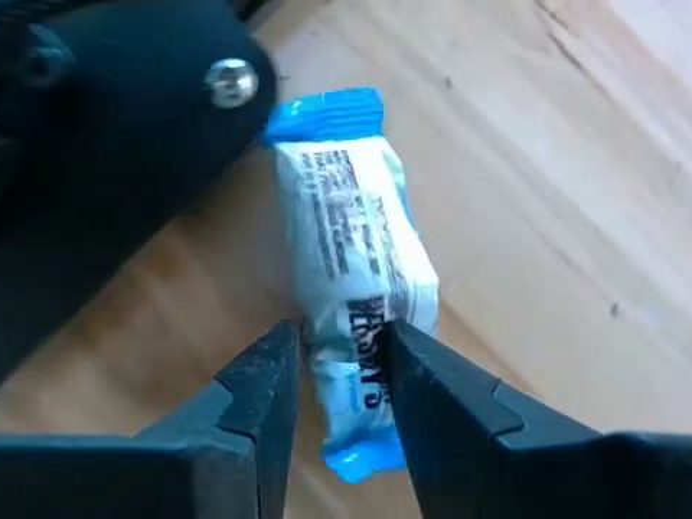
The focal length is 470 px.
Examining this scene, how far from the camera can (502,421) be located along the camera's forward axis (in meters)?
0.064

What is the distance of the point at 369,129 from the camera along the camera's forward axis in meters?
0.113

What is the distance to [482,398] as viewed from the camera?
7.0 cm

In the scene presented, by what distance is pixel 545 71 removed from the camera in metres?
0.122

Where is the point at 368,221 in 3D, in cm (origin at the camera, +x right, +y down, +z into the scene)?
(0.5, -0.9, 10.5)

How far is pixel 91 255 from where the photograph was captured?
101mm

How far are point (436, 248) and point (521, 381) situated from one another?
0.134 ft

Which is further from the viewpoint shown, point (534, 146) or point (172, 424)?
point (534, 146)

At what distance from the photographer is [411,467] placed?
91 mm

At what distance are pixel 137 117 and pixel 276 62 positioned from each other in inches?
1.60

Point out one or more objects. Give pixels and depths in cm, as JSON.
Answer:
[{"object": "light blue-and-white wrapped candy bar", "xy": [349, 274], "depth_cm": 10.2}]

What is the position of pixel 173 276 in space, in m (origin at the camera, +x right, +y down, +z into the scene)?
(-0.046, 0.004, 0.122)

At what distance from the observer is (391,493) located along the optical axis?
12.5 cm

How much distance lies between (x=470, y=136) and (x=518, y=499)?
0.293 feet

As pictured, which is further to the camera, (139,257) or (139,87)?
(139,257)

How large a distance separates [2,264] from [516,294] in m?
0.124

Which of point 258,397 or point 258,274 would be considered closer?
point 258,397

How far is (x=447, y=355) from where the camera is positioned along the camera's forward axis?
0.283ft
